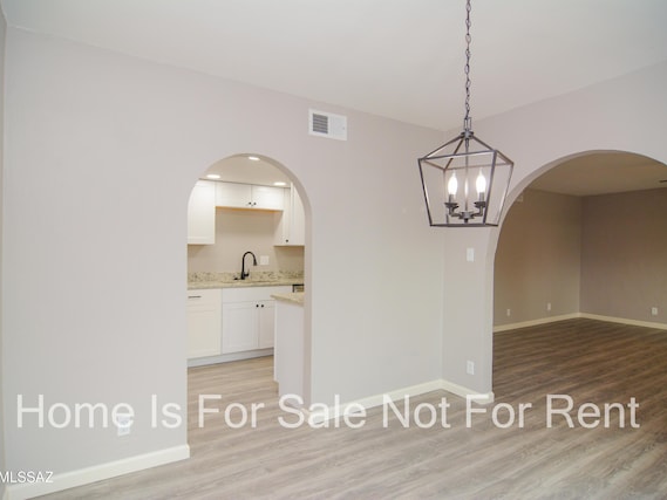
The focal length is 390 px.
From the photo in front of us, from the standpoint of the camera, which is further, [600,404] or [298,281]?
[298,281]

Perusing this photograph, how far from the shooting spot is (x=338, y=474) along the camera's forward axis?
2.47 meters

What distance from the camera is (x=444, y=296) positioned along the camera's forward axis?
4027 millimetres

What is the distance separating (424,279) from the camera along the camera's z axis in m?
3.91

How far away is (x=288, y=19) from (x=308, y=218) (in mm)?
1495

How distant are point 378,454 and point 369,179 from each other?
2208 millimetres

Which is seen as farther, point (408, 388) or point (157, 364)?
point (408, 388)

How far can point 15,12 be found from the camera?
6.60ft

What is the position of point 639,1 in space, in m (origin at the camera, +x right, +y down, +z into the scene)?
(1.50, -1.22, 1.95)

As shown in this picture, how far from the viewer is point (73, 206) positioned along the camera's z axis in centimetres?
229

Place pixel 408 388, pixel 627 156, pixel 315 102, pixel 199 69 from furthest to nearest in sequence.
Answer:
pixel 627 156 → pixel 408 388 → pixel 315 102 → pixel 199 69

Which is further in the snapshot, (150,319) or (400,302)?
(400,302)

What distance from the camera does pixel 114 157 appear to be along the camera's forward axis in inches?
94.8

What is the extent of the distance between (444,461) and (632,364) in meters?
3.83

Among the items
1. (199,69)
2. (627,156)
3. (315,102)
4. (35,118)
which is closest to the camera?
(35,118)

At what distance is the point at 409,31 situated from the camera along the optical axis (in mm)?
2194

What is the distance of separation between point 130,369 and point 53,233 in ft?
3.11

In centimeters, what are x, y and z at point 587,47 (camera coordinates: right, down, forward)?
(153, -122, 238)

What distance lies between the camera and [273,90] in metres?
3.00

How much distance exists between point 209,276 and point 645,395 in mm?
5259

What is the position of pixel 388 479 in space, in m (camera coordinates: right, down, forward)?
(0.34, 1.43, 2.43)

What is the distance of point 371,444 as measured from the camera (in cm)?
286

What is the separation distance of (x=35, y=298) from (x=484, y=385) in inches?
141
